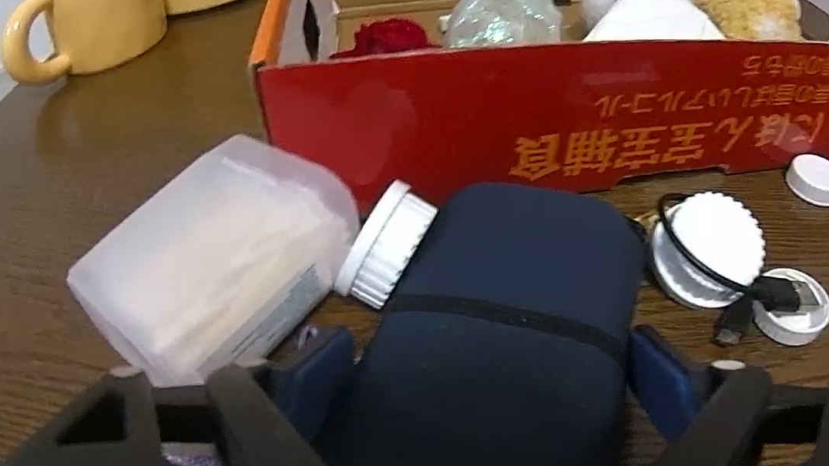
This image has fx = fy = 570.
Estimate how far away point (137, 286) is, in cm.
14.1
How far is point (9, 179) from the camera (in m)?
0.240
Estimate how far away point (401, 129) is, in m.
0.192
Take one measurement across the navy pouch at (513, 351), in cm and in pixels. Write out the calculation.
True span ≈ 6.4 cm
Edge pixels: (374, 335), (625, 365)
Span in pixels = √((625 - 374)² + (365 - 335)²) = 253 px
